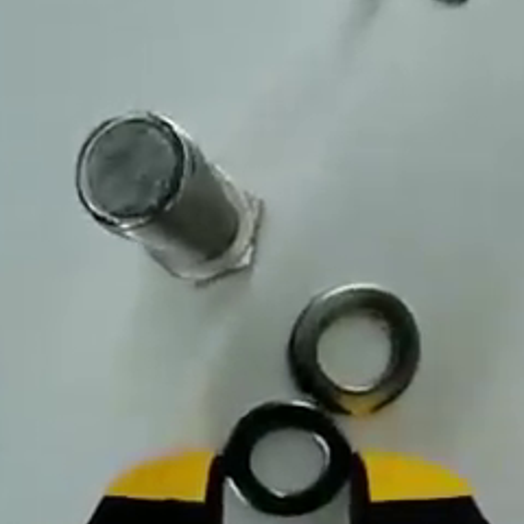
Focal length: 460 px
What is the position of the short metal cylinder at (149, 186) in m, measured from the camera along the axes x right, y down, z forward? [-0.019, -0.009, 0.065]
position of the washer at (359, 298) wrt camera, x right, y down, z forward, units m? [0.021, 0.013, 0.125]
